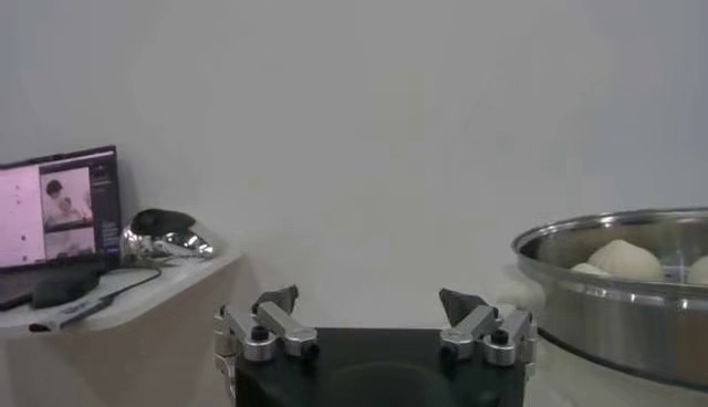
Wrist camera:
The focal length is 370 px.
Input: What's the range from the camera to the surface at (54, 31)? A rough figure will do. Don't use digits.
Output: thirty-two inches
Input: Give me the depth of the surface at (480, 75). A rough figure will do. Don't use digits.
Output: twenty-seven inches
Input: distance camera the surface at (352, 268)
A rough figure will do. Don't use digits.
Output: twenty-nine inches
Input: I'm trying to figure out how much farther back the surface at (8, 165) is than the surface at (172, 242). Any idea? A rough figure will do. Don't use digits.
Output: four inches
Input: distance from camera to the surface at (393, 265)? A rough figure will do. Don't use digits.
Output: twenty-nine inches
